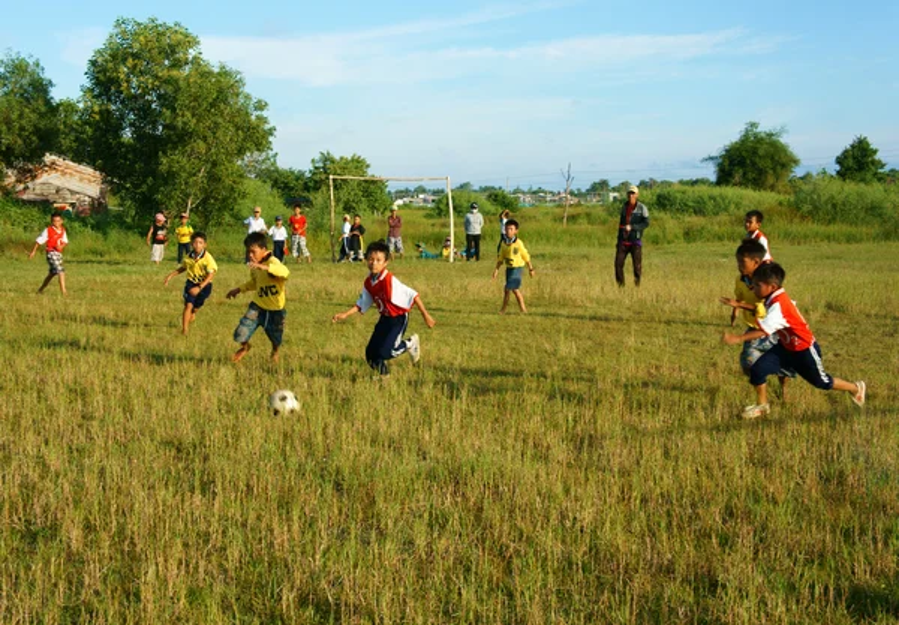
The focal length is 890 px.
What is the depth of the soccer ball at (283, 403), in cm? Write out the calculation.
Opposite edges: (269, 404), (300, 404)
True span ≈ 26.4 cm
Span in pixels = 300 - 269 = 31 px
Distance from the camera = focal length × true span / span in pixels = 890 × 26.4 / 31 = 757.9 cm
